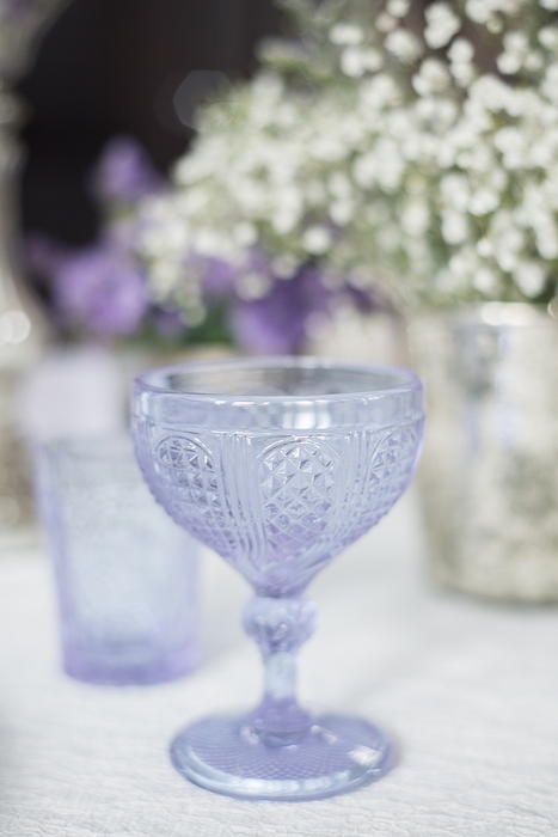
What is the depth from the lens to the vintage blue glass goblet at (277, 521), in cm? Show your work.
Edges: (277, 356), (277, 800)
Real size across the view ≈ 15.6 cm
Size in pixels = 800 − 356 = 444 px
Focal length ≈ 1940 px
Distance = focal length × real size / size in pixels = 1940 × 15.6 / 444 = 68.2 cm
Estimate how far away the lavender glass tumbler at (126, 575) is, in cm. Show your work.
Edges: (104, 436), (142, 684)
Real size across the view ≈ 10.2 cm
Size in pixels = √((142 − 104)² + (684 − 436)²) = 251 px
Distance = focal length × real size / size in pixels = 1940 × 10.2 / 251 = 78.8 cm
